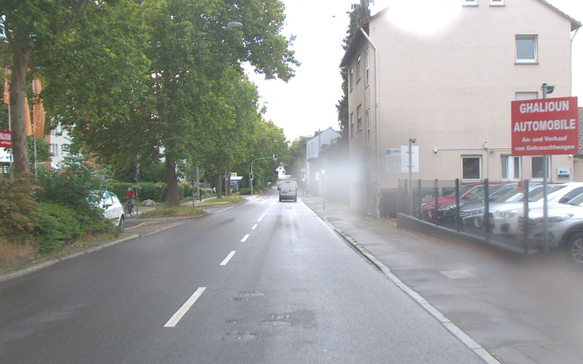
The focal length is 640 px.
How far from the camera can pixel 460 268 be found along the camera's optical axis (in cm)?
1210

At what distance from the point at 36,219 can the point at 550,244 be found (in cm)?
1040

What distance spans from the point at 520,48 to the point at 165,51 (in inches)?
768

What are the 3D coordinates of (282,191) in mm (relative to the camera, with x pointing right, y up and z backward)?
(-1020, -989, -73177)

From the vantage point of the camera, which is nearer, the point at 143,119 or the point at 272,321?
the point at 272,321

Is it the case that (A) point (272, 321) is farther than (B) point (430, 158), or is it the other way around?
(B) point (430, 158)

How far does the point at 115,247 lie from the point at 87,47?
5255 mm

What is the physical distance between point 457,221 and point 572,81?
20.1 meters

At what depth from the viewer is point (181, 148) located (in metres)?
34.1

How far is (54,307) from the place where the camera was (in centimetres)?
859

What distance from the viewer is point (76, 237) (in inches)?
650

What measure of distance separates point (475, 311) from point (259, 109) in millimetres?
67493

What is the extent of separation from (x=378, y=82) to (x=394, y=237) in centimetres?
1510

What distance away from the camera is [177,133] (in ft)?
111

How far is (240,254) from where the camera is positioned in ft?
50.6

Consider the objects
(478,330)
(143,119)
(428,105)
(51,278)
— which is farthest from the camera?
(143,119)

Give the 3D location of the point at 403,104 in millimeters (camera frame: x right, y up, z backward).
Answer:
(5777, 3817, -33057)

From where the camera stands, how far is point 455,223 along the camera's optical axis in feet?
56.4

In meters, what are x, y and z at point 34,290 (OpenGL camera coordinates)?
(-3.97, -1.60, -10.06)

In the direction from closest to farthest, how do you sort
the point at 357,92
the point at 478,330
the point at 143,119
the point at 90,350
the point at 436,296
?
the point at 90,350, the point at 478,330, the point at 436,296, the point at 143,119, the point at 357,92

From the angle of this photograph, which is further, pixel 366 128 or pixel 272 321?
pixel 366 128

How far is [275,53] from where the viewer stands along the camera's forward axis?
3816cm

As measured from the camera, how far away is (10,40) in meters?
15.3
